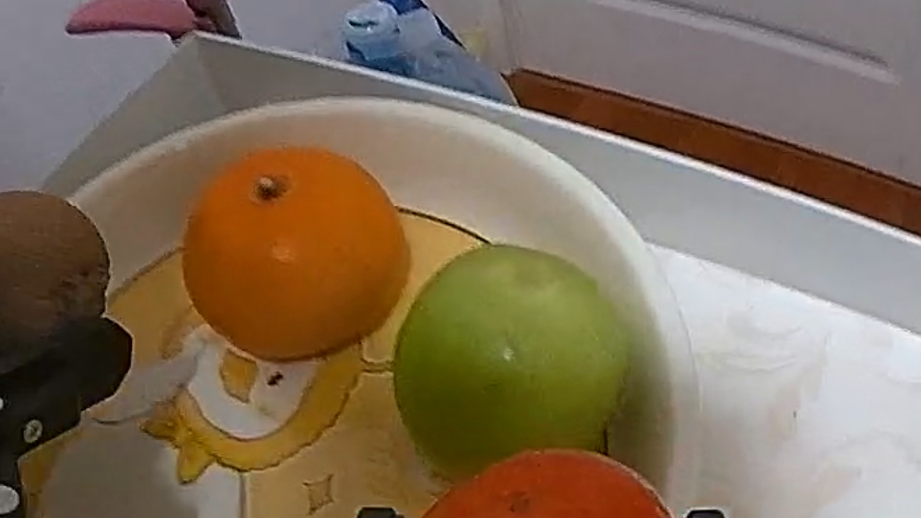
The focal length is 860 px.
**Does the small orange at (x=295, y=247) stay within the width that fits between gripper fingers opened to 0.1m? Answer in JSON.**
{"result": true}

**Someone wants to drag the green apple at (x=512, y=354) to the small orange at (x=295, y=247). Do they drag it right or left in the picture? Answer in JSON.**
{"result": "left"}

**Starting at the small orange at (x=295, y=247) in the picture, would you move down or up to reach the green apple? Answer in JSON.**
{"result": "down"}

